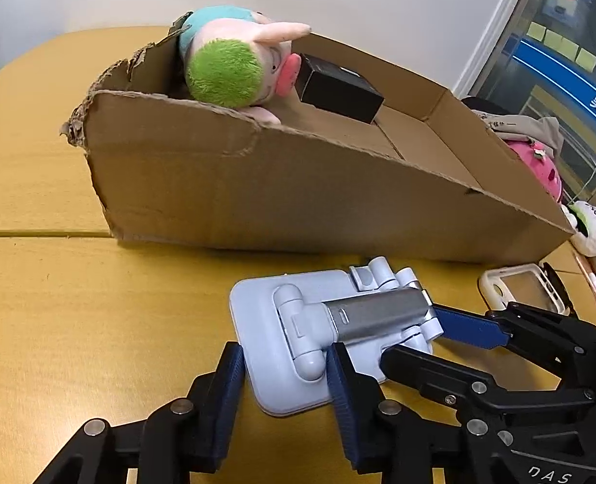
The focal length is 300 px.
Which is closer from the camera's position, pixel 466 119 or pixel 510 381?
pixel 510 381

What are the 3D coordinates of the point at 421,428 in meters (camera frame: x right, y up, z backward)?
(0.033, -0.048, -0.062)

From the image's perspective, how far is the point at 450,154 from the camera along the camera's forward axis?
42.2cm

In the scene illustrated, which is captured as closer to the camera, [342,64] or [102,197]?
[102,197]

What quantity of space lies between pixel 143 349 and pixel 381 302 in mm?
113

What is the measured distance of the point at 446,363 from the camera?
4.23 inches

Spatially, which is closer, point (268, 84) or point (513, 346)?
point (513, 346)

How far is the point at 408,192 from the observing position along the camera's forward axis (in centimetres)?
12.8

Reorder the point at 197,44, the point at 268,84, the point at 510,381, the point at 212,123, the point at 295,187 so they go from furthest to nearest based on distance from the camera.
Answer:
the point at 268,84 → the point at 197,44 → the point at 510,381 → the point at 295,187 → the point at 212,123

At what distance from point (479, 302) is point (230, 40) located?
0.286m

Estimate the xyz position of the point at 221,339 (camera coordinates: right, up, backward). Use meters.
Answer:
(-0.035, -0.044, -0.127)

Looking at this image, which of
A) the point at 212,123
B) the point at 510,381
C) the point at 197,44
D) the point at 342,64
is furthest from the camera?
the point at 342,64

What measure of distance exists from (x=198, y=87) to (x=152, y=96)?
0.141 m

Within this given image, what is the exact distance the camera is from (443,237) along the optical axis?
0.176 m

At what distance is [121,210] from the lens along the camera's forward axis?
0.115m

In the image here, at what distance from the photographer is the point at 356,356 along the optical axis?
0.418 feet

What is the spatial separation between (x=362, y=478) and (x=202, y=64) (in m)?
0.271

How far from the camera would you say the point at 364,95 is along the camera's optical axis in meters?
0.330

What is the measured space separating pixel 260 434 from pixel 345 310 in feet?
0.217

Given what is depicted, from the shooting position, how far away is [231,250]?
0.533 ft

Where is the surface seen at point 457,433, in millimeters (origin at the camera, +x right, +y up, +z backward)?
(47, -53, -62)

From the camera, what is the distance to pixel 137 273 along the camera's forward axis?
0.134 metres

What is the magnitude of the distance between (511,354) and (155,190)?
26.4cm
